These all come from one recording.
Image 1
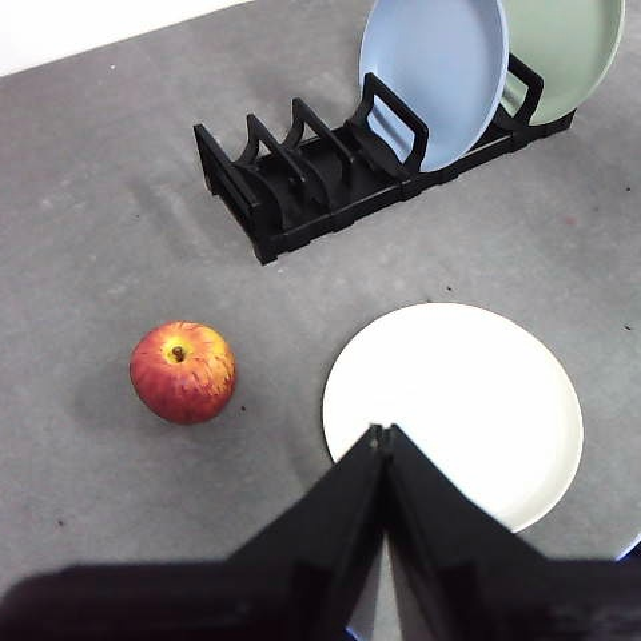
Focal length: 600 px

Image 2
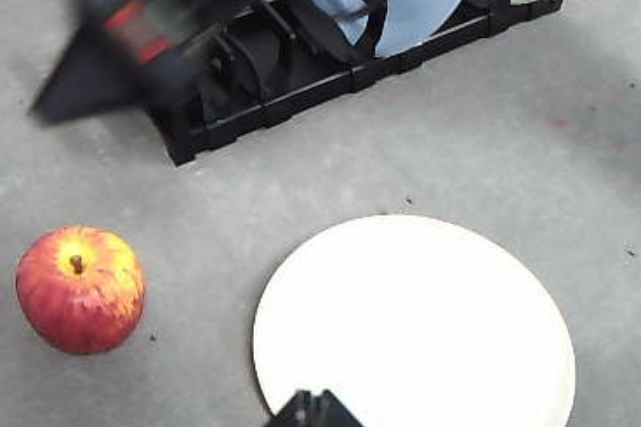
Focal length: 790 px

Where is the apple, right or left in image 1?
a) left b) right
a) left

